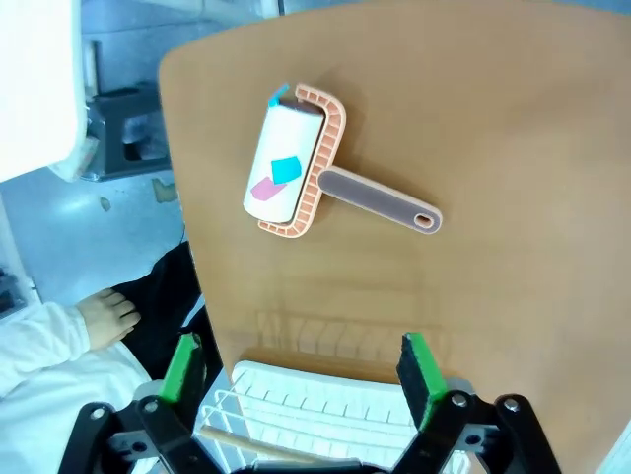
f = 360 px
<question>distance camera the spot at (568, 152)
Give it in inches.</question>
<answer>Roughly 9.7 in.</answer>
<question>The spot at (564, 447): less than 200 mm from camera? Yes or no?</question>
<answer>No.</answer>
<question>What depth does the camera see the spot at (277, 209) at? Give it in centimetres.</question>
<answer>Roughly 31.4 cm.</answer>
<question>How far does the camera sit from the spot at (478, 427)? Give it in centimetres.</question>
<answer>Roughly 8.5 cm.</answer>
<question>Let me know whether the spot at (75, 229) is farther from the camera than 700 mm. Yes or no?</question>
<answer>Yes.</answer>
